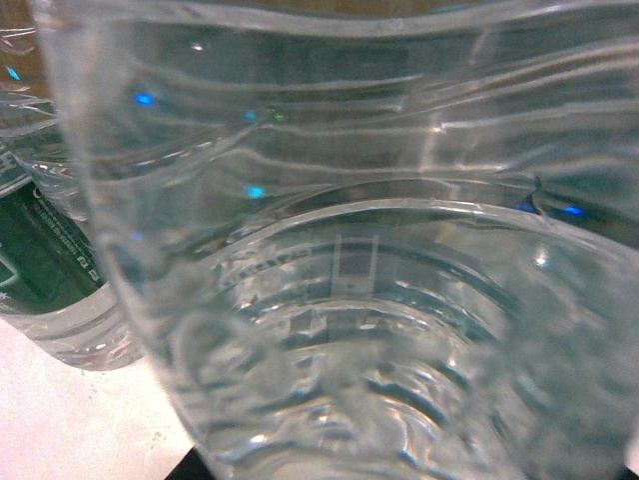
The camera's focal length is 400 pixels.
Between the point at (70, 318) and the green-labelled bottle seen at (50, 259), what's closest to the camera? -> The green-labelled bottle seen at (50, 259) is closer to the camera.
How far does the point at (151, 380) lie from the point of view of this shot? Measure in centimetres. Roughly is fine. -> Maybe 20cm.
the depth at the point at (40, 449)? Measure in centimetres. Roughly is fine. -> Its depth is about 19cm.
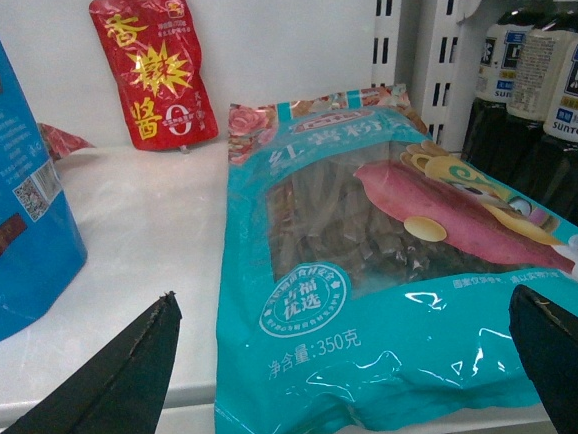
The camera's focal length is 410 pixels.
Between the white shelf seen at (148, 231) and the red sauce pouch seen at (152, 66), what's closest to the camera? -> The white shelf is closer to the camera.
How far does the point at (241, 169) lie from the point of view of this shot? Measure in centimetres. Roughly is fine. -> Maybe 34cm.
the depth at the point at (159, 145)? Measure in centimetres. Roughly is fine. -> Its depth is about 43cm.
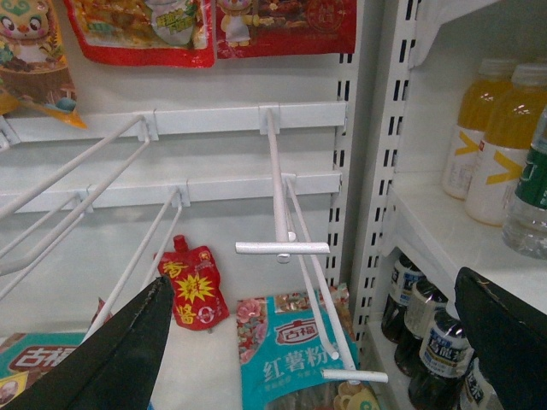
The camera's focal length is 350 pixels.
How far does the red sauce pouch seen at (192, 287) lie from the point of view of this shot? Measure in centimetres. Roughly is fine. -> Maybe 57cm.
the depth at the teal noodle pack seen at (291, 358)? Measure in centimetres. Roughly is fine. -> Its depth is about 50cm.
